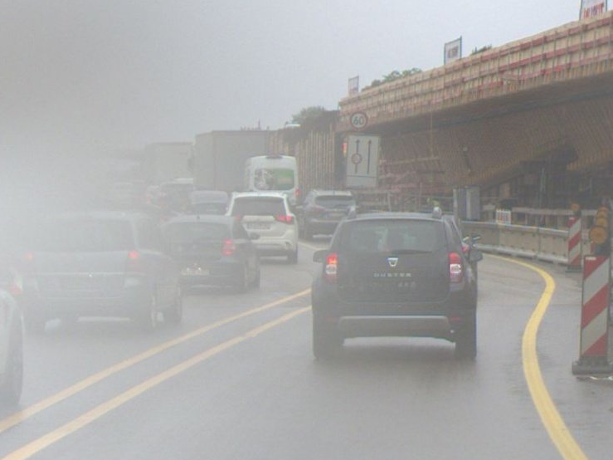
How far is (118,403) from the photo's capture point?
2380 cm

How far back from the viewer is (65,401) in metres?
24.4

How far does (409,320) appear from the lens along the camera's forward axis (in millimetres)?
30240

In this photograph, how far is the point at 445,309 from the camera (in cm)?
2934

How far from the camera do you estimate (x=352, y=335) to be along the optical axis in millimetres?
30362

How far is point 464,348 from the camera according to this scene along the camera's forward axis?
2918 centimetres

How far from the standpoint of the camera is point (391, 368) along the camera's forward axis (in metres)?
29.2

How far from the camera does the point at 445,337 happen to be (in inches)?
1226
